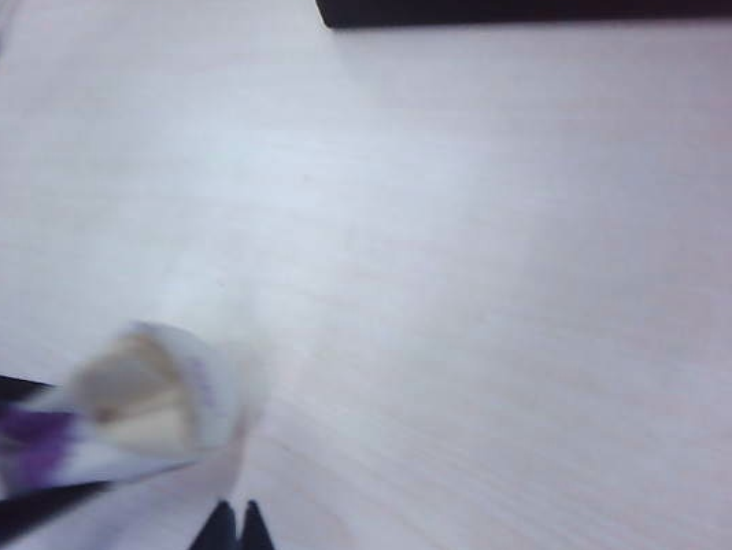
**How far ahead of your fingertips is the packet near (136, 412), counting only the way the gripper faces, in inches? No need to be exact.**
Approx. 3 in.

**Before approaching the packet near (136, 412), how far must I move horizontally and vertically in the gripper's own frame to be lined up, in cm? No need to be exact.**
Go 4 cm left and 6 cm down.

